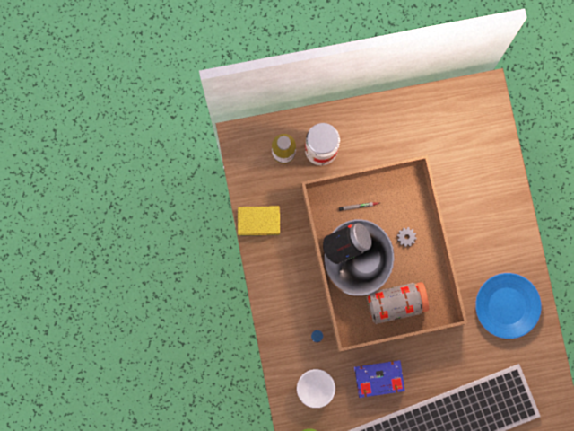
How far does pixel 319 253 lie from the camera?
3097 mm

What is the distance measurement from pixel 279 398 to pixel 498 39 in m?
0.969

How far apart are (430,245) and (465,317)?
201 millimetres

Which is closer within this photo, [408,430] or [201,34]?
[408,430]

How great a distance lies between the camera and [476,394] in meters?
3.111

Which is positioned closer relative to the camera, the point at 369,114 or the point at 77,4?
the point at 369,114

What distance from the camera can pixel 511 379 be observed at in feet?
10.234

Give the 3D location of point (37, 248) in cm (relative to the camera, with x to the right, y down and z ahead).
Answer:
(-74.0, 9.7, 399.1)

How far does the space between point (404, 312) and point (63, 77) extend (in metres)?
1.499

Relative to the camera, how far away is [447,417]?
3.104m

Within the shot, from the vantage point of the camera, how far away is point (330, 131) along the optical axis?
10.063 feet

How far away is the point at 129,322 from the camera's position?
155.95 inches

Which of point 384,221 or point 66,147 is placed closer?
point 384,221

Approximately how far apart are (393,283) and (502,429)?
0.420 meters

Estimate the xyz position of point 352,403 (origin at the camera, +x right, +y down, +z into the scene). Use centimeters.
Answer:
(15.3, 43.6, 312.5)

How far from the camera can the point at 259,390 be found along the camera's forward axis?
3935mm

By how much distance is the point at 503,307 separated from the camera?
124.10 inches
